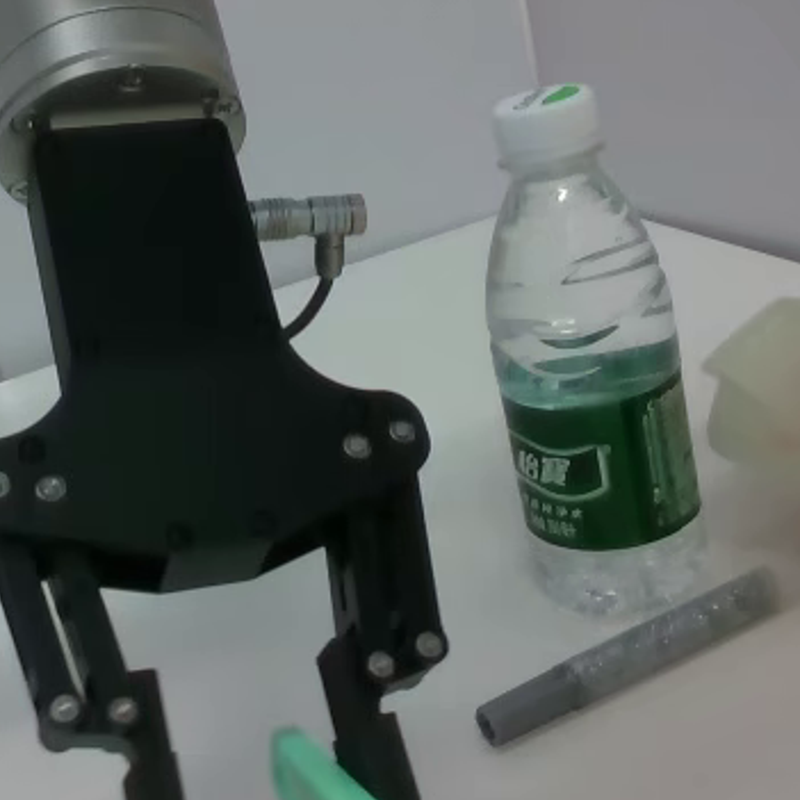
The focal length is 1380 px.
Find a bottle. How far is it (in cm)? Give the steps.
Pixel: (580, 308)
Endpoints: (546, 87), (625, 615)
Span in the image = sqrt((625 - 546)^2 + (615 - 87)^2) = 534 px
Real span: about 18.0 cm
Depth = focal length * real span / span in the image = 1380 * 18.0 / 534 = 46.5 cm
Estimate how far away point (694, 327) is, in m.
0.687
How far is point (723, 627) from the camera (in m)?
0.445
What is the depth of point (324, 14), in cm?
87.4
